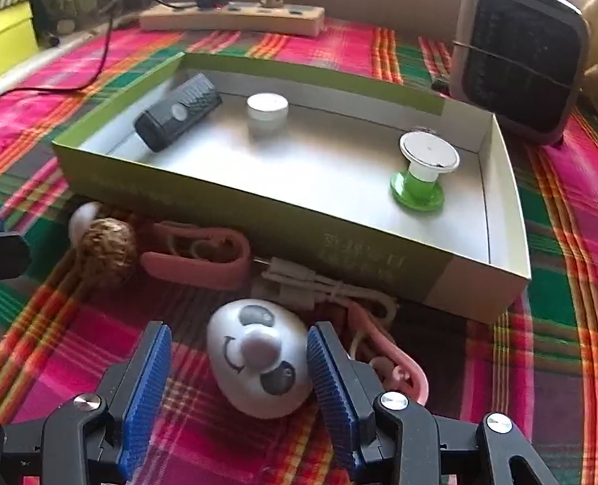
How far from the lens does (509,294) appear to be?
133 mm

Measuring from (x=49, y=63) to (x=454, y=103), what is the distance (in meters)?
0.474

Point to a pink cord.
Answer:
(393, 370)

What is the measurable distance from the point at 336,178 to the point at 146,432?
0.168m

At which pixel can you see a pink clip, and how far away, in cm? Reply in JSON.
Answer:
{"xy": [196, 257], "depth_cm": 15.0}

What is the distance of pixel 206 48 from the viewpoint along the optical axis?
0.362 metres

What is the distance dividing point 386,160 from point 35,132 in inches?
10.75

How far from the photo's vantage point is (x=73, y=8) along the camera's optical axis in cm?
44.2

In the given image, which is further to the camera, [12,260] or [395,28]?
[395,28]

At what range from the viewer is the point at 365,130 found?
246mm

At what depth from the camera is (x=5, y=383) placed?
11.0 cm

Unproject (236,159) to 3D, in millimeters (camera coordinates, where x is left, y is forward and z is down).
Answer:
(37, 215, -50)

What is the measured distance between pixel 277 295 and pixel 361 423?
0.080m

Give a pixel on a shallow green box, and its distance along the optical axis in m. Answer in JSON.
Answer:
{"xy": [240, 208], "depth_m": 0.148}

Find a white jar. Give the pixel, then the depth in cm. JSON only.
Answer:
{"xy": [268, 109], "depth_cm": 22.3}

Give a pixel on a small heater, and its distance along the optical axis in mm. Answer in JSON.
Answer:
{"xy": [519, 60], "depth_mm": 229}

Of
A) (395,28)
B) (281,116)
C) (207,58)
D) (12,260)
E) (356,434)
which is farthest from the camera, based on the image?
(395,28)

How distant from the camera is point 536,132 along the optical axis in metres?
0.256

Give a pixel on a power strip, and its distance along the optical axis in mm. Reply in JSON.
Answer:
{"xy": [232, 14], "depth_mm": 400}

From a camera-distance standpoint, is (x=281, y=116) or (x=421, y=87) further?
(x=421, y=87)

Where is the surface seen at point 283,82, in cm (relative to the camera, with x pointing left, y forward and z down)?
(0.8, 25.4, -11.8)

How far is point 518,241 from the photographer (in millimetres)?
141

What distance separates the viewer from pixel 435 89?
325mm
